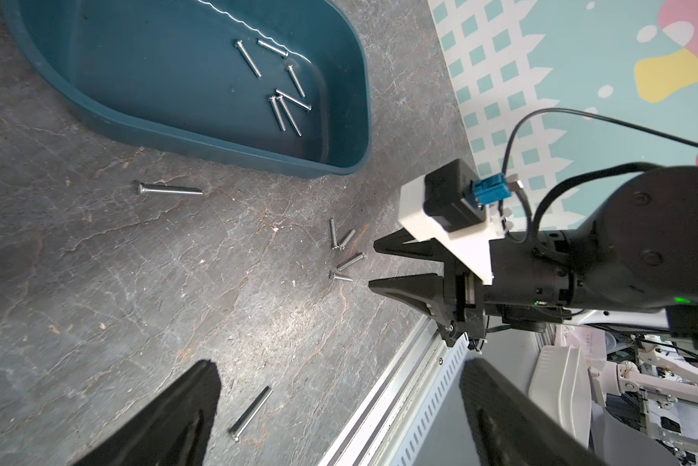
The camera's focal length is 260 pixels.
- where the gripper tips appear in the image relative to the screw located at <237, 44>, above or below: below
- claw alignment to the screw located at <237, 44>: left 9.3 centimeters, up 12.1 centimeters
